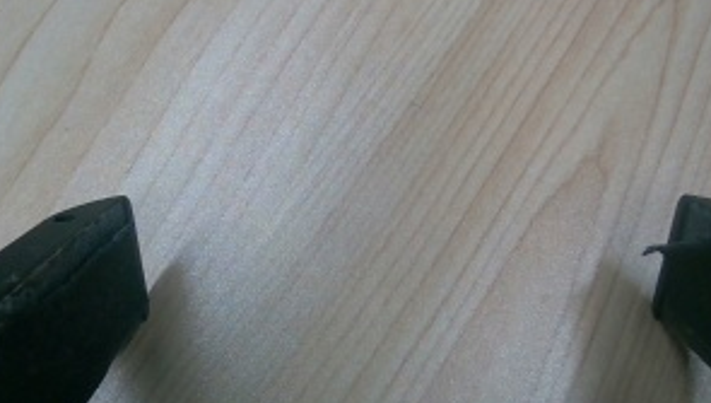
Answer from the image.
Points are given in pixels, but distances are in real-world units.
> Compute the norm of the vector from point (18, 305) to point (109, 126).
2.6 inches
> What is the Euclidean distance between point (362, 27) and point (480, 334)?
2.9 inches
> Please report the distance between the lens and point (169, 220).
4.2 inches
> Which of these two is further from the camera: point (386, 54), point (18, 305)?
point (386, 54)
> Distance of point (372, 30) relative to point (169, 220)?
2.5 inches
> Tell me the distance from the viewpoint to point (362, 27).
4.9 inches
